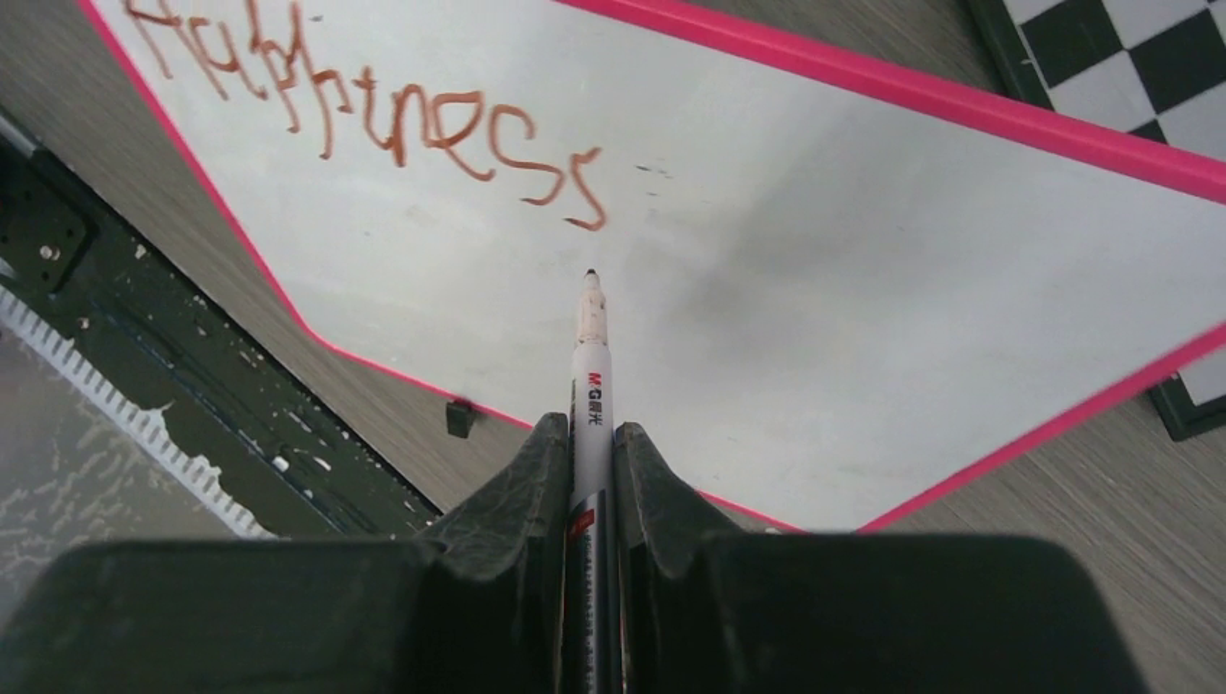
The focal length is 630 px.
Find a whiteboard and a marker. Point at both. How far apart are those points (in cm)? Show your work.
Whiteboard: at (895, 282), depth ≈ 17.3 cm
Marker: at (593, 606), depth ≈ 10.0 cm
Difference in the image plane ≈ 10.2 cm
Depth difference = 17.3 - 10.0 = 7.3 cm
Total distance = √(difference in the image plane² + depth difference²) = √(10.2² + 7.3²) = 12.5 cm
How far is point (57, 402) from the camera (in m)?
0.47
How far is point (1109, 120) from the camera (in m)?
0.30
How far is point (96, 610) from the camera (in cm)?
3.2
